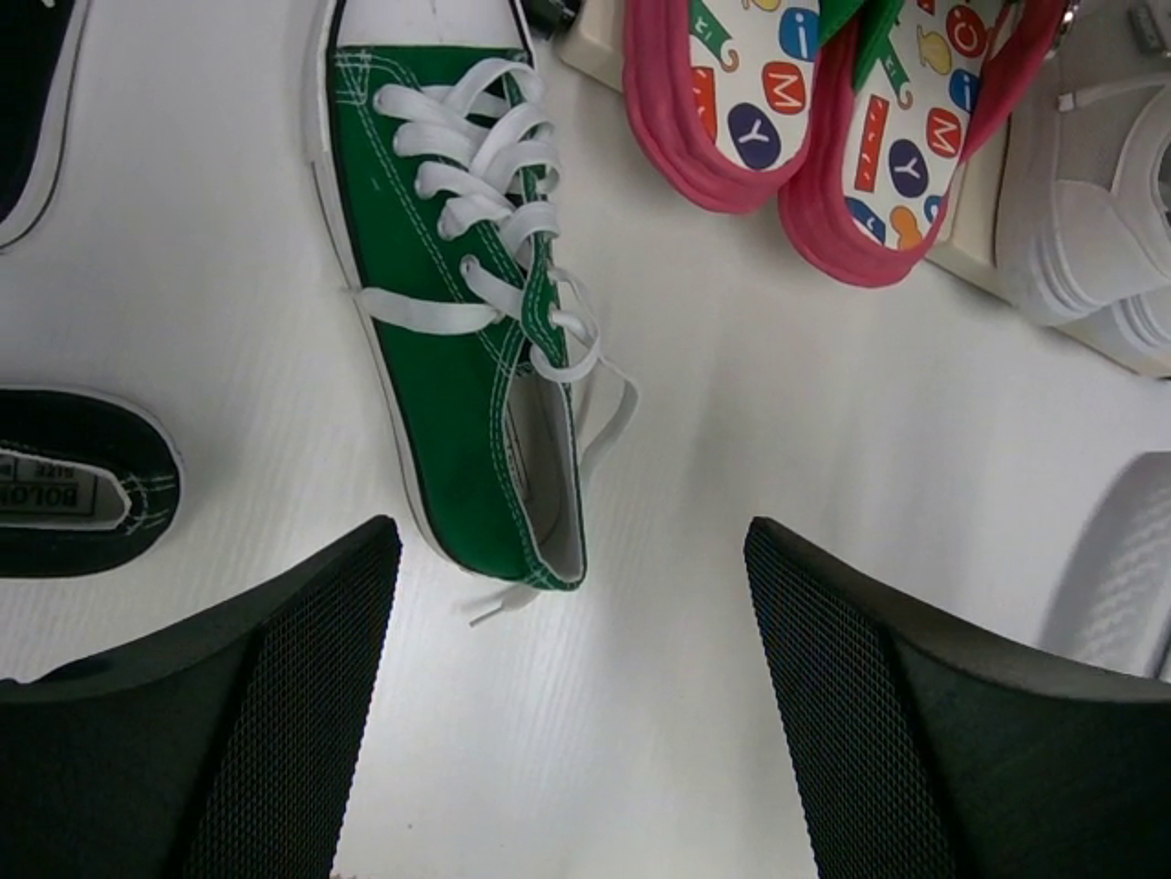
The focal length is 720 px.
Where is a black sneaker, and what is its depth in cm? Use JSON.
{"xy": [86, 466], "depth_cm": 20.0}
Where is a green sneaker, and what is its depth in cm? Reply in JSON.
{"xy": [432, 154], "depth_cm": 25.1}
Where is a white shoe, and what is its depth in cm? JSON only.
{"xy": [1084, 233], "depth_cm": 35.7}
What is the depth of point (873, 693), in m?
0.09
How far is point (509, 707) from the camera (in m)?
0.33
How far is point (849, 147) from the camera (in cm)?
30.7
